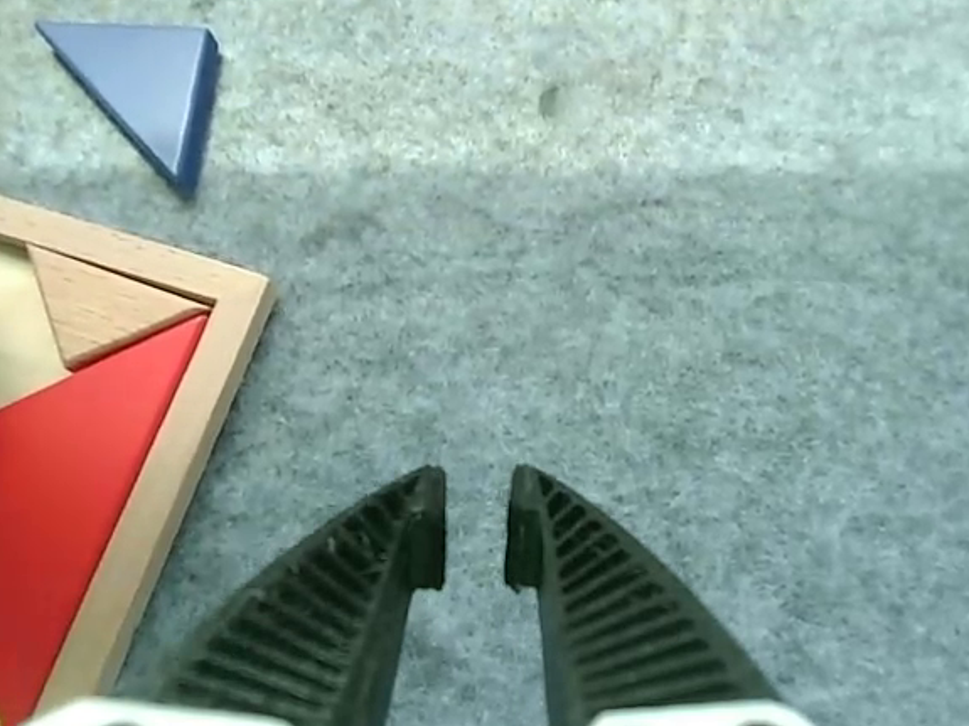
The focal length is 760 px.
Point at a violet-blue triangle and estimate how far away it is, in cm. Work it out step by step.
Location: (140, 78)
Edges: (108, 115), (207, 27)
Size in pixels = sqrt((207 - 108)^2 + (115 - 27)^2) = 132 px
Real size ≈ 3.5 cm
Depth = focal length * real size / size in pixels = 760 * 3.5 / 132 = 20.2 cm
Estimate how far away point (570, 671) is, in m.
0.087
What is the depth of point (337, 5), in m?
0.216
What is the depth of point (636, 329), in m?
0.185
